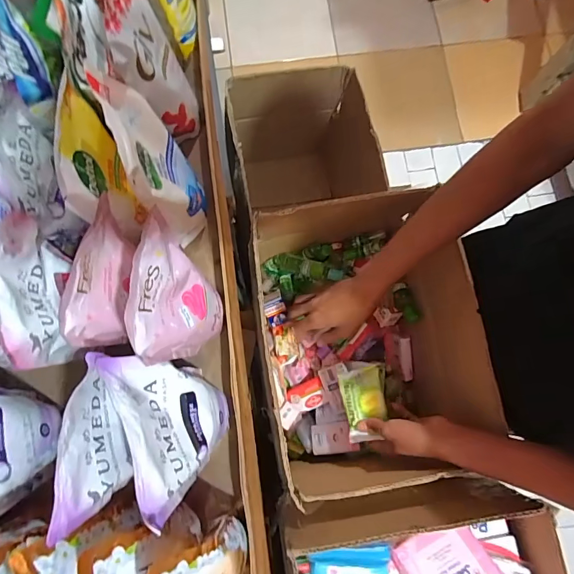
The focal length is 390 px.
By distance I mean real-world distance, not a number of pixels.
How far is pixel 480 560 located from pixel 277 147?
0.941 metres

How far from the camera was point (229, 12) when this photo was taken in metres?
1.585

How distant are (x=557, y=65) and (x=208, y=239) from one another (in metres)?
1.431

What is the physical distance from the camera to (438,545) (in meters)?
0.457

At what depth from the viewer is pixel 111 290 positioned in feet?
1.216

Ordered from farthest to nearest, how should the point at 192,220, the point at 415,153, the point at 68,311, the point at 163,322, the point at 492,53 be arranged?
the point at 492,53 > the point at 415,153 > the point at 192,220 > the point at 163,322 > the point at 68,311

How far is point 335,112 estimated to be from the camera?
98.4 cm

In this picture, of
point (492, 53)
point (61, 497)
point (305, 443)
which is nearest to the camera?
point (61, 497)

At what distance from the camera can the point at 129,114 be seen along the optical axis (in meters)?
0.380

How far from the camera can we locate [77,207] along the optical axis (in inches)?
13.21

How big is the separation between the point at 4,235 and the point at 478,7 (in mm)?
1866

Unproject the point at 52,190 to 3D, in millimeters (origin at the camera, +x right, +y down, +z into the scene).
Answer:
(-251, -102, 397)

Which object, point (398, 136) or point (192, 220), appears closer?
point (192, 220)

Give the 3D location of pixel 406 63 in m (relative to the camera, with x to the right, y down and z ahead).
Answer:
(0.440, -0.844, 1.559)

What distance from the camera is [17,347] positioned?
0.973ft

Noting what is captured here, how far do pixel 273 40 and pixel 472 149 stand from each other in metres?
0.950

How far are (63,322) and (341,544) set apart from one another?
1.202 ft

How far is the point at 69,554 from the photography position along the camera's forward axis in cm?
28.8

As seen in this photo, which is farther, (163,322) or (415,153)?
(415,153)

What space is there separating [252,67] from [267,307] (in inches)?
42.57

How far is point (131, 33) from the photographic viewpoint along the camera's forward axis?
1.305ft

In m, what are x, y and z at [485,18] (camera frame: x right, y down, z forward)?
(0.728, -0.999, 1.569)

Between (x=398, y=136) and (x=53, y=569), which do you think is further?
(x=398, y=136)
